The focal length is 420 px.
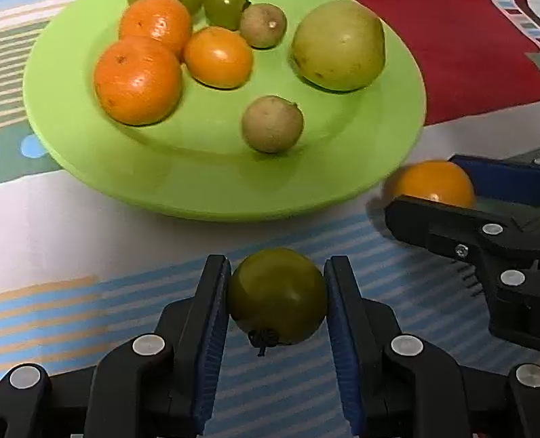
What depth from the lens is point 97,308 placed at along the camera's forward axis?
0.143m

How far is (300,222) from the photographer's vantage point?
17.6 centimetres

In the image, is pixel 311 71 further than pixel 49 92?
Yes

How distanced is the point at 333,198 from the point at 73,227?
0.350 ft

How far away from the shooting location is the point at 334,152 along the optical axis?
7.23 inches

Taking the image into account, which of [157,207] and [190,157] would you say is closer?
[157,207]

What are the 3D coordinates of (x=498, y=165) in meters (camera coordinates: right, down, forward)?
(0.102, -0.021, 0.166)

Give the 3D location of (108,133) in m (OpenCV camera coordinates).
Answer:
(-0.072, -0.036, 0.172)

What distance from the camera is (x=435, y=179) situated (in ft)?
0.533

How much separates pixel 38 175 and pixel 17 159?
0.66 inches

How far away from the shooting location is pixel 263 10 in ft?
0.706

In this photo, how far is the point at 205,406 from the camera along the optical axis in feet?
0.256

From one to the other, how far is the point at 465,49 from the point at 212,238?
250mm

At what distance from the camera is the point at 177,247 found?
0.162 meters

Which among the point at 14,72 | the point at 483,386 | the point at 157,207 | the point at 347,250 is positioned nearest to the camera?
the point at 483,386

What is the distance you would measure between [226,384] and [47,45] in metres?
0.193

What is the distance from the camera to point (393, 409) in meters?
0.070

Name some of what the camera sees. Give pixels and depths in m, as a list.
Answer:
- small green fruit (279, 295): 0.107 m
